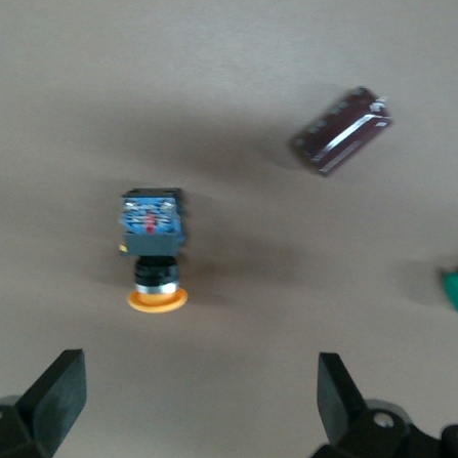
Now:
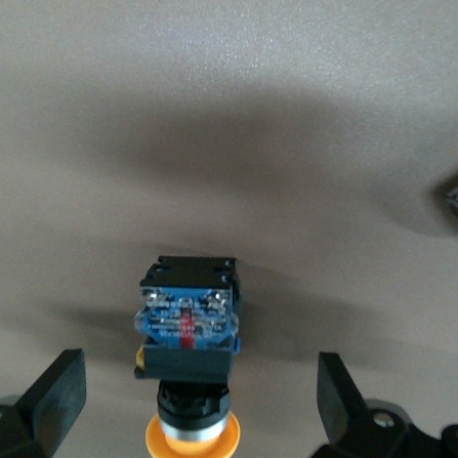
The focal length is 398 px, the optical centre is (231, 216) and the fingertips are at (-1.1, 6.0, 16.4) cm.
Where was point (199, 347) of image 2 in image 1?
[157, 233]
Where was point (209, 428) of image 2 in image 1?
[165, 285]
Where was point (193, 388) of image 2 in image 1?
[154, 260]
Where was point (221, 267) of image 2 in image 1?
[170, 191]
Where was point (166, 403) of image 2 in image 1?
[139, 271]
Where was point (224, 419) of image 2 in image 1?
[176, 283]
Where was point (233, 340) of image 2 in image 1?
[178, 231]
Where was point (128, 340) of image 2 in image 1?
[116, 244]
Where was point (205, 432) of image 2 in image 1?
[163, 287]
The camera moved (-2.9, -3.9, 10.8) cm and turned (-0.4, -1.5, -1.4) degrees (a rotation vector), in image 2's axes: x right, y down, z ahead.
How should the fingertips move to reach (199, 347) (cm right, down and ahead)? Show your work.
Match in image 1: (157, 233)
Lens distortion: small
Corrected for the turn = (157, 233) rotated by (0.4, 1.5, 1.4) degrees = (167, 228)
Disparity in y = 228 - 347 = -119 px
Pixels from centre = 228 - 216 = 12 px
Depth = (focal length * move down - pixels from centre * move ahead) / disparity = (398 * (-3.9) - 12 * 10.8) / (-119) = (-1552.2 - 129.6) / (-119) = -1681.8 / (-119) = 14.1 cm
Right of the camera = (x - centre x) * depth / focal length = (199 - 231) * 14.1 / 398 = -1.1 cm
Down from the camera = (y - centre y) * depth / focal length = (347 - 216) * 14.1 / 398 = 4.6 cm
Offset = (right, down, depth) - fingertips = (-1.1, 4.6, 14.1) - (-1.1, 6.0, 16.4) = (0.0, -1.4, -2.3) cm
Would the fingertips close on that exact spot? maybe
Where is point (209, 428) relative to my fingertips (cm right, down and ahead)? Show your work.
Match in image 1: (165, 285)
Lens distortion: small
Corrected for the turn = (165, 285) rotated by (0.4, 1.5, 1.4) degrees = (174, 280)
Disparity in y = 280 - 428 = -148 px
Pixels from centre = 280 - 216 = 64 px
Depth = (focal length * move down - pixels from centre * move ahead) / disparity = (398 * (-3.9) - 64 * 10.8) / (-148) = (-1552.2 - 691.2) / (-148) = -2243.4 / (-148) = 15.2 cm
Right of the camera = (x - centre x) * depth / focal length = (209 - 231) * 15.2 / 398 = -0.8 cm
Down from the camera = (y - centre y) * depth / focal length = (428 - 216) * 15.2 / 398 = 8.1 cm
Offset = (right, down, depth) - fingertips = (-0.8, 8.1, 15.2) - (-1.1, 6.0, 16.4) = (0.3, 2.1, -1.2) cm
Would the fingertips close on that exact spot? no
